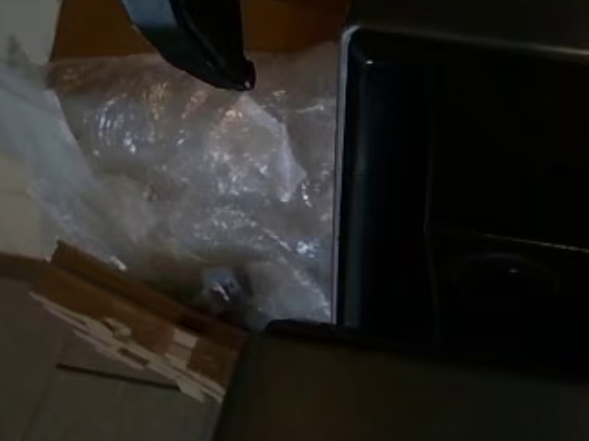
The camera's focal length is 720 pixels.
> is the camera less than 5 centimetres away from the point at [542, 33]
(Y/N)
N.
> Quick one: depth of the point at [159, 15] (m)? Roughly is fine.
Approx. 0.08 metres.
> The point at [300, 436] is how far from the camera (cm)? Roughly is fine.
Approx. 7 centimetres.
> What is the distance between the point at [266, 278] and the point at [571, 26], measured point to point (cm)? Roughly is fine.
Approx. 86 centimetres.
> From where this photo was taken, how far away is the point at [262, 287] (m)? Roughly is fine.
Approx. 0.96 metres.
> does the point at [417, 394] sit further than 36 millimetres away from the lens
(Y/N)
Y.
